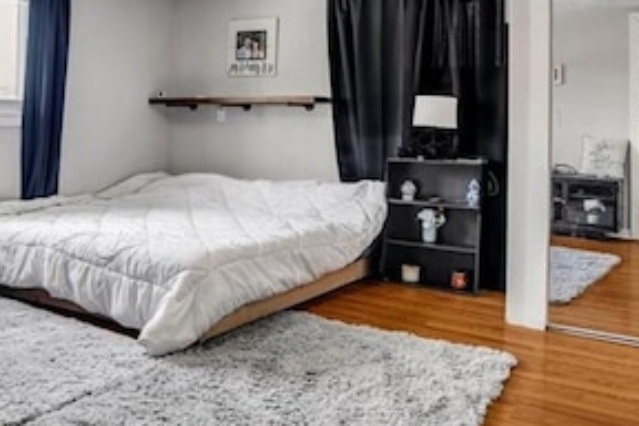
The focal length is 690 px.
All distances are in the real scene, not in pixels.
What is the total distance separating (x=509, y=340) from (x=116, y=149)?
321 cm

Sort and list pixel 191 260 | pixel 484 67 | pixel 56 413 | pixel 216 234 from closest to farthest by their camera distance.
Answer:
pixel 56 413 < pixel 191 260 < pixel 216 234 < pixel 484 67

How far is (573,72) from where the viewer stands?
373 centimetres

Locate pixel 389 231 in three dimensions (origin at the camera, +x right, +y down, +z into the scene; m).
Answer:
(0.46, 0.11, 4.85)

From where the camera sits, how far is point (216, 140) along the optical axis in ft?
18.4

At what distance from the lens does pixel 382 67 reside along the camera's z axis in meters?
4.79

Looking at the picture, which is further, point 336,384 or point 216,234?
point 216,234

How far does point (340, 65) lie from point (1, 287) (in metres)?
2.68

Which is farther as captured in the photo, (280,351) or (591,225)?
(591,225)

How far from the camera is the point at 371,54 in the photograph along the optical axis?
4817mm

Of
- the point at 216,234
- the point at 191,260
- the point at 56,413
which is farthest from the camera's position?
the point at 216,234

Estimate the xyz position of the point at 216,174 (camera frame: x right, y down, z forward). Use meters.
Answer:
(-0.84, -0.32, 5.48)

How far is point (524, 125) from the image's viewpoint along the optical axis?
3.78 meters

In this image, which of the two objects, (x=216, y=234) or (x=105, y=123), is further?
(x=105, y=123)

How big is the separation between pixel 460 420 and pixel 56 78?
3.44 m

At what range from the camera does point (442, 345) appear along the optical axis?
3.42 meters

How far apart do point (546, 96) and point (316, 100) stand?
1816mm

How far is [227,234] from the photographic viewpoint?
147 inches

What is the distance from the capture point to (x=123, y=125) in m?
5.32

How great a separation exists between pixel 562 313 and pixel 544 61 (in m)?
1.33

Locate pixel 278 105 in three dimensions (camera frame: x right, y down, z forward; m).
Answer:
(-0.33, -0.84, 5.27)

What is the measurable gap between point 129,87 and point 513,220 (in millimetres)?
3110

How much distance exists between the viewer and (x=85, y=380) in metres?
2.75
